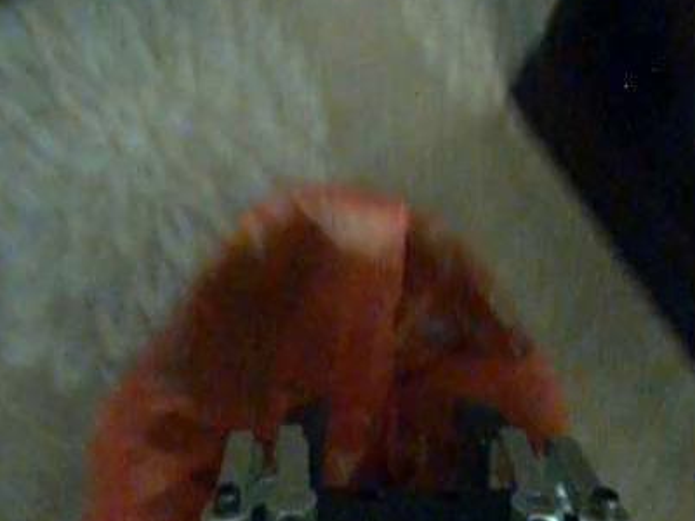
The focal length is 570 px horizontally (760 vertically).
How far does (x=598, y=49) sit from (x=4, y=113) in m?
0.659

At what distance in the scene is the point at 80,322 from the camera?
55.9 centimetres

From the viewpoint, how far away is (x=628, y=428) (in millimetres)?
603

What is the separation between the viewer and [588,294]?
66.1cm

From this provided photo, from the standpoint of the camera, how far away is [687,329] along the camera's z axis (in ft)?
2.084

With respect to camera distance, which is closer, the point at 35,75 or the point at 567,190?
the point at 35,75

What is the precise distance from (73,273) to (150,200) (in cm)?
9.5

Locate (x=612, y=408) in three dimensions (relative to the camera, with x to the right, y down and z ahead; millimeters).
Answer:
(291, 122, 610)

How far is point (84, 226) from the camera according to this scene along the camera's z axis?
0.594 meters

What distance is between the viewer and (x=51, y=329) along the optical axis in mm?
552

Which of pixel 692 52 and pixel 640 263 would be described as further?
pixel 640 263

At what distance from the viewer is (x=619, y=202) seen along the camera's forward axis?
0.656 metres

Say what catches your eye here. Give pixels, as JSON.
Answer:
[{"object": "garbage bag", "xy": [343, 336]}]

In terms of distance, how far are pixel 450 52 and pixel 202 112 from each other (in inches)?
13.42

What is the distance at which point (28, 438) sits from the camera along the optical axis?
515 millimetres

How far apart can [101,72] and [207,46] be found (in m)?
0.125

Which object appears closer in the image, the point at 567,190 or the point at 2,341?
the point at 2,341

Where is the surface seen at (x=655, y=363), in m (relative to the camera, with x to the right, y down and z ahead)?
(0.355, 0.089, 0.637)
